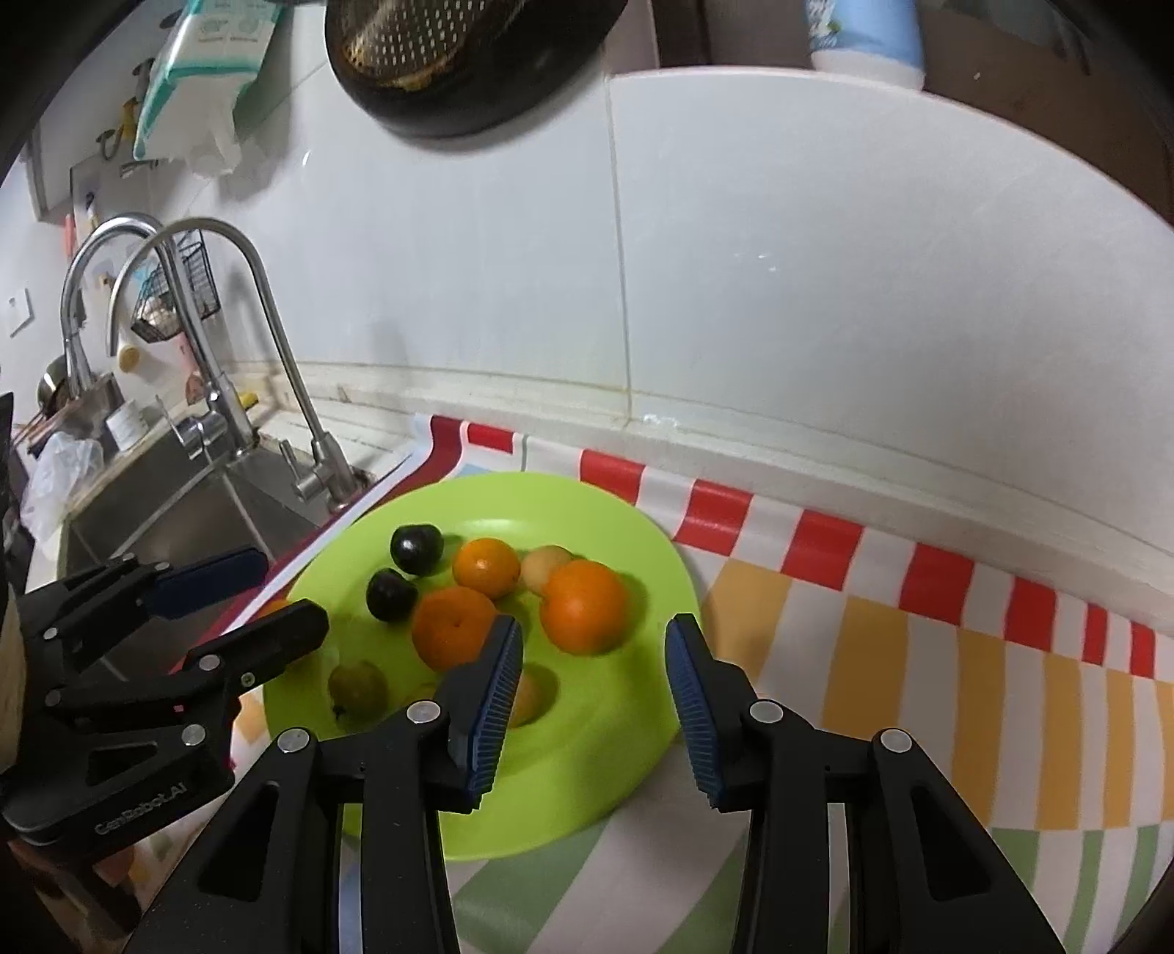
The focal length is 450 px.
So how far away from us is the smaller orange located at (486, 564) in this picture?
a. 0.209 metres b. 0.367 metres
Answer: a.
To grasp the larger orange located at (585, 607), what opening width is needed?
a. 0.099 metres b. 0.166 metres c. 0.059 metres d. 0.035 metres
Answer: d.
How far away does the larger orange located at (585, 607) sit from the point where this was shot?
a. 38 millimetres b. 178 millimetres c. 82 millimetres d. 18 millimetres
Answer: b.
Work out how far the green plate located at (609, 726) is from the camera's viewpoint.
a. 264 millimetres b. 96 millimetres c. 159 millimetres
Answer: c.
